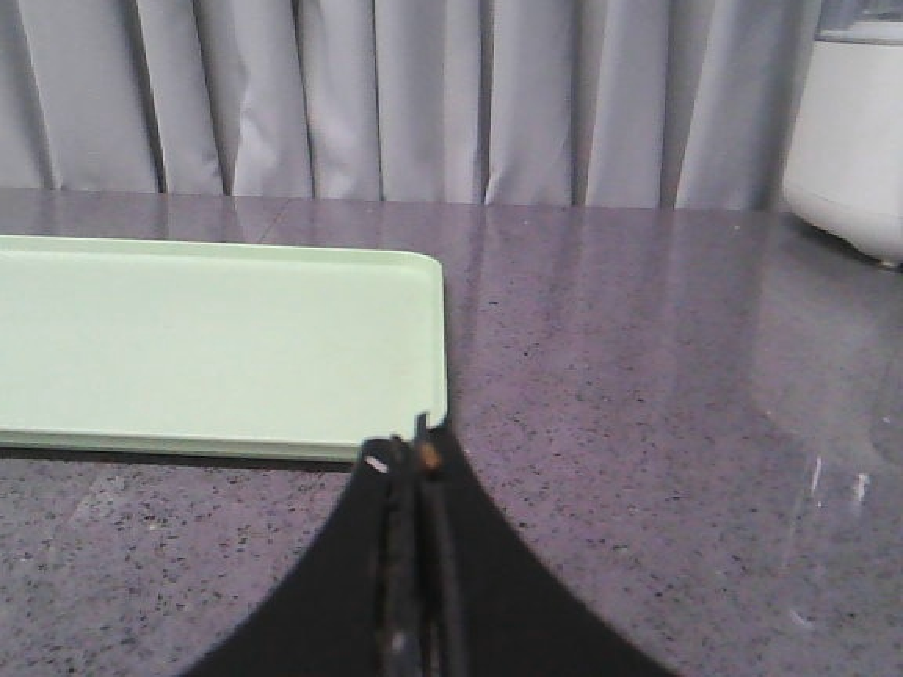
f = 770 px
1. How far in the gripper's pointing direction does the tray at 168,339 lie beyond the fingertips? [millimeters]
Around 282 mm forward.
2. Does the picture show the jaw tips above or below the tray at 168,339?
The jaw tips appear below the tray at 168,339 in the picture.
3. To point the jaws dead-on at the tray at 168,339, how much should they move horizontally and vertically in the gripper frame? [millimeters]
Go 128 mm to the left and 104 mm down.
